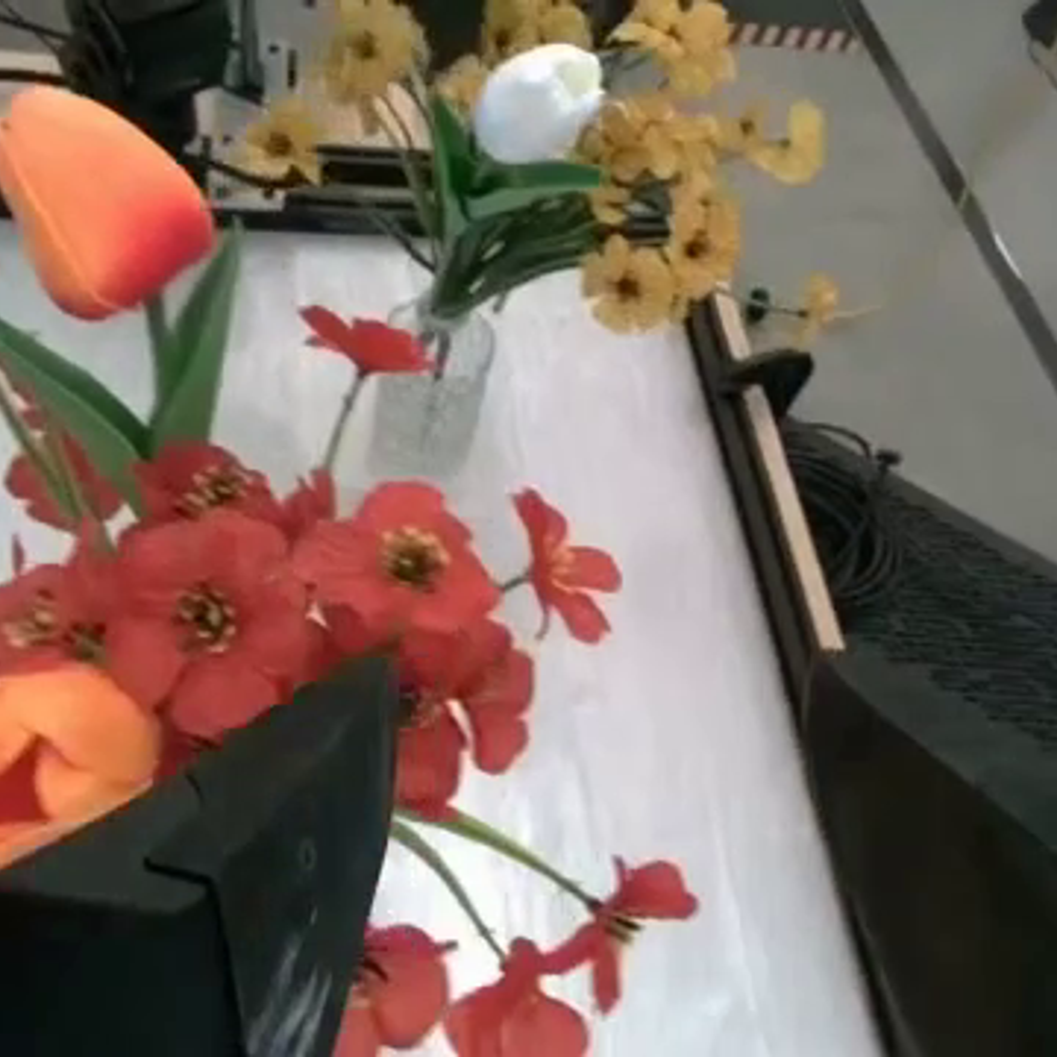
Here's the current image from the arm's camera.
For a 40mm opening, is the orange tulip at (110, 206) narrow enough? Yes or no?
yes
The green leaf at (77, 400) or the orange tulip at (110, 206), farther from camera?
the green leaf
